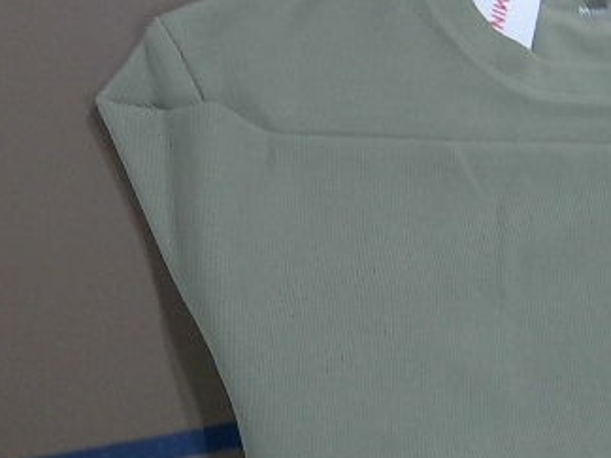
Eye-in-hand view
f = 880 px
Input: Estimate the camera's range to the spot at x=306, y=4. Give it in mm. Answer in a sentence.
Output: The distance between the lens and the spot at x=306, y=4 is 406 mm.
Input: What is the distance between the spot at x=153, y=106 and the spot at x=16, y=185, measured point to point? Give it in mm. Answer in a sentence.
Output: The actual distance between the spot at x=153, y=106 and the spot at x=16, y=185 is close to 65 mm.
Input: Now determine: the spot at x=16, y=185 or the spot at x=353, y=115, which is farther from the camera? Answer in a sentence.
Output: Of the spot at x=16, y=185 and the spot at x=353, y=115, the camera is farther from the spot at x=353, y=115.
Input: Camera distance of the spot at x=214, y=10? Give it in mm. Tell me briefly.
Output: The spot at x=214, y=10 sits 390 mm from the camera.
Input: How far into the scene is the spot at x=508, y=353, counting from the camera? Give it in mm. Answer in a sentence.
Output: From the viewpoint of this photo, the spot at x=508, y=353 is 391 mm away.
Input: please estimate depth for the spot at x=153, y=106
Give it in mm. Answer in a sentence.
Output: Along the camera's viewing axis, the spot at x=153, y=106 is 371 mm out.
